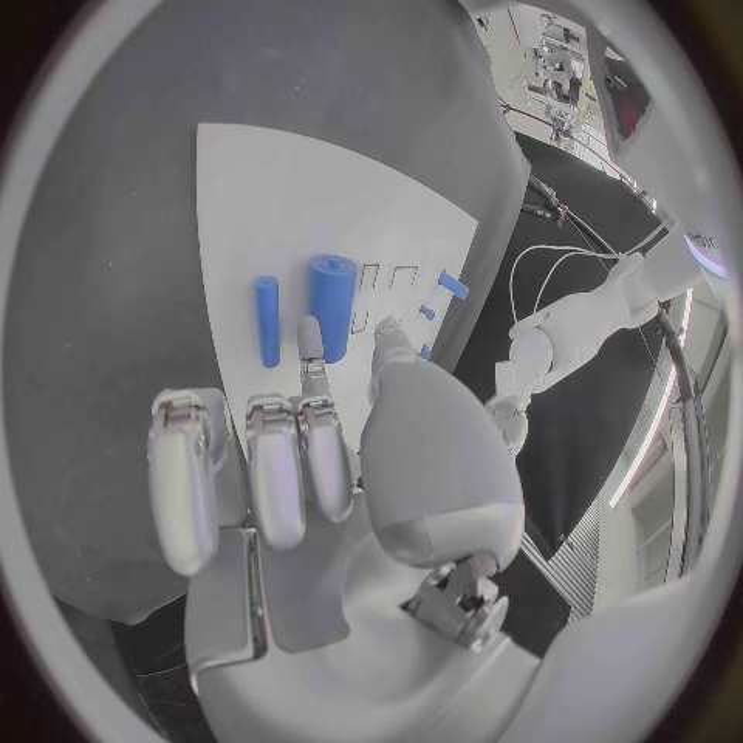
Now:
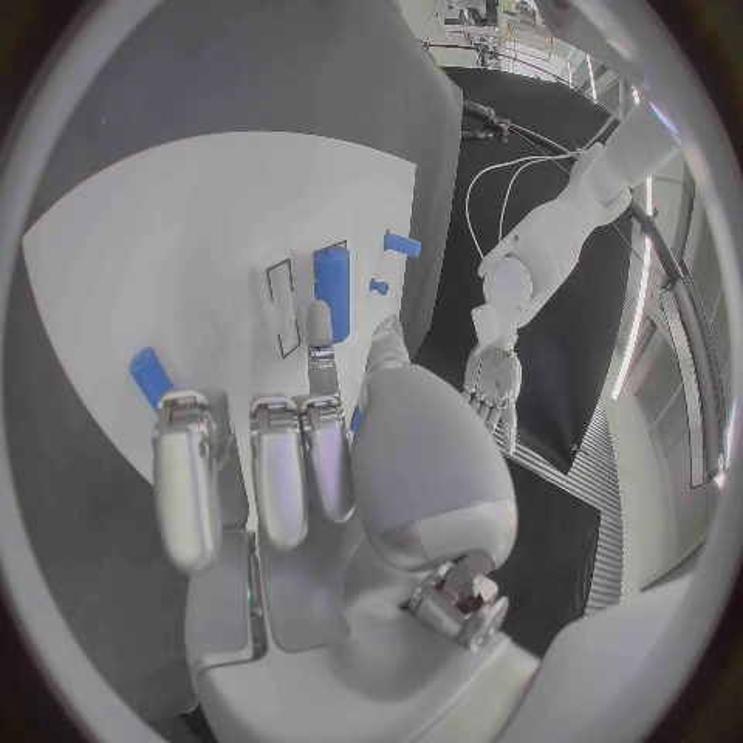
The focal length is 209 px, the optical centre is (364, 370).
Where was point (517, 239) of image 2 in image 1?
[548, 316]
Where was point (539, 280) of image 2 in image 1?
[559, 358]
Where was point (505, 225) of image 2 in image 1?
[541, 300]
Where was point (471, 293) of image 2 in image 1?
[498, 350]
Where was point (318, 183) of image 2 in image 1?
[408, 214]
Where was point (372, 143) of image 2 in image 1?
[450, 196]
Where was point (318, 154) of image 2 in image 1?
[414, 192]
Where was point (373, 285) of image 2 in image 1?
[423, 309]
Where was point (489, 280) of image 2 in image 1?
[516, 343]
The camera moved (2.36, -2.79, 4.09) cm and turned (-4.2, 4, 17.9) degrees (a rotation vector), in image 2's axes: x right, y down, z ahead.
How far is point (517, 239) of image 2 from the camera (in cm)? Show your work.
Match in image 1: (548, 316)
Lens distortion: too large to triangulate
Estimated depth ≈ 24.7 cm
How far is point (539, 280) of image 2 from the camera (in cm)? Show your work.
Match in image 1: (559, 358)
Lens distortion: too large to triangulate
Estimated depth ≈ 23.5 cm
